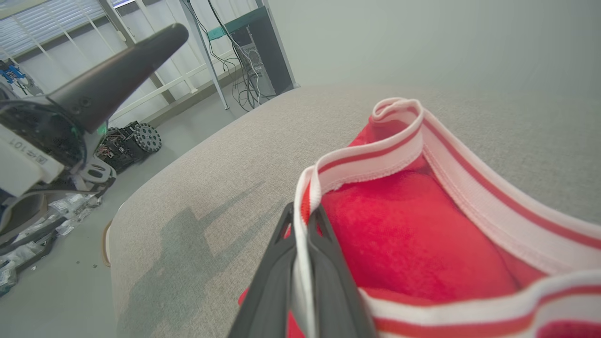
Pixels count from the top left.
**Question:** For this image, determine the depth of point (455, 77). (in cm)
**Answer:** It's about 50.2 cm away.

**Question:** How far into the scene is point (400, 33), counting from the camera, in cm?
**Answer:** Around 55.3 cm.

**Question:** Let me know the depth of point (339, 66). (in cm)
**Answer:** Looks like 75.3 cm.

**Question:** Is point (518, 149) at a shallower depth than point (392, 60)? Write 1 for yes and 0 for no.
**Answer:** 1

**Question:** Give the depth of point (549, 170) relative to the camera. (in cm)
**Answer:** It's about 17.2 cm away.

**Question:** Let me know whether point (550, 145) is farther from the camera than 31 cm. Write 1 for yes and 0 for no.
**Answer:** 0

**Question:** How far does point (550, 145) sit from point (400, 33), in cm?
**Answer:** ~49.6 cm

